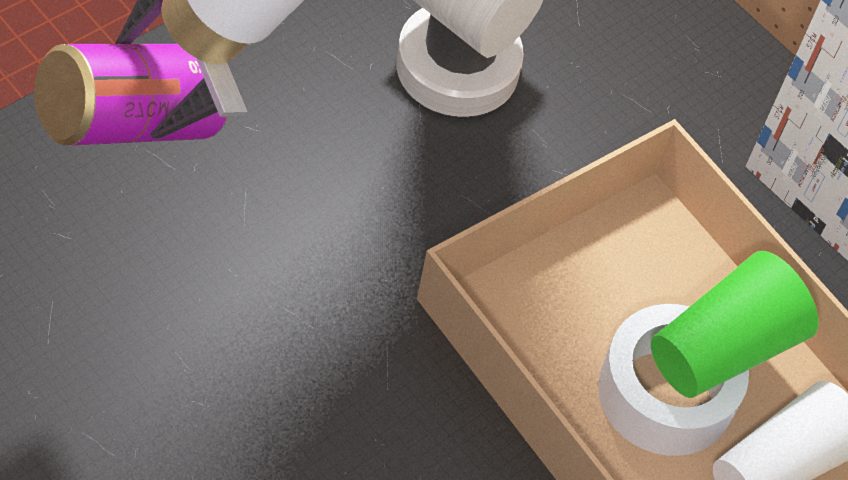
The camera's distance to the cup at (736, 326) comes out to 1.35 m.
The can at (116, 93) is at a depth of 1.14 m.
The range from the camera to point (731, 317) is 1.35 m.
The camera is separated from point (514, 349) by 1.45 m.
The z-distance from the camera to point (461, 205) is 1.52 m.
The scene depth at point (684, 201) is 1.54 m.
